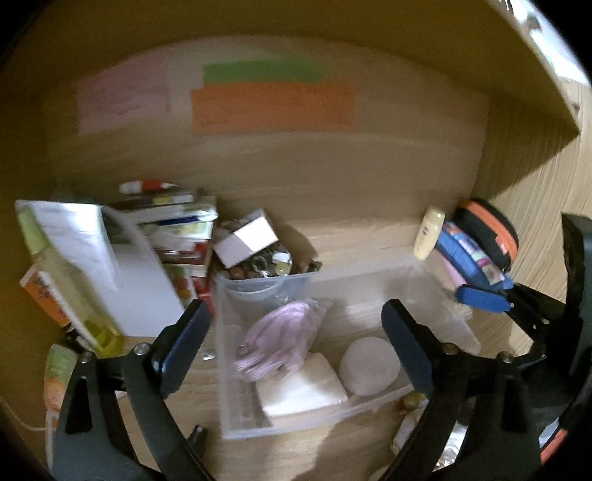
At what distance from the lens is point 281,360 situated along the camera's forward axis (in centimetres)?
16.5

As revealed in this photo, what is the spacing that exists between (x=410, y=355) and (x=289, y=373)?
4.81 inches

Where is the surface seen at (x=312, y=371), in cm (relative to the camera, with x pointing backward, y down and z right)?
(-16.4, 10.8, 1.4)

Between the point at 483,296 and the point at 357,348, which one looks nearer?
the point at 483,296

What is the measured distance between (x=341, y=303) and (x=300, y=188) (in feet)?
0.558

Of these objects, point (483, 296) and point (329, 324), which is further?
point (329, 324)

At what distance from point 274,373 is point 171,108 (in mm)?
301

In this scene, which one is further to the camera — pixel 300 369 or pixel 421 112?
pixel 421 112

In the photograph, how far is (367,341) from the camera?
220mm

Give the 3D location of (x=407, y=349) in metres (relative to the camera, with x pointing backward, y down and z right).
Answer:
(-0.079, 0.046, 0.046)

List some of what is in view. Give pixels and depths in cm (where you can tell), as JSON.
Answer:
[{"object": "clear plastic bin", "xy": [237, 407]}, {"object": "white box", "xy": [246, 241], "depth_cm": 25.5}, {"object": "white round jar", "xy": [368, 366], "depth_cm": 19.7}]

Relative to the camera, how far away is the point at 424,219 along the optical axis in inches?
14.34

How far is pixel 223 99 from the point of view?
8.66 inches

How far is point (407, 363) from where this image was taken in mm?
76

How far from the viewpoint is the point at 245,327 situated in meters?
0.270

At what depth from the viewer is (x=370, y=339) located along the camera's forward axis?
22.2 centimetres

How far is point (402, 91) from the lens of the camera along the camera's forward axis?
24.9 centimetres

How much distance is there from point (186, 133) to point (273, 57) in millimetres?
138
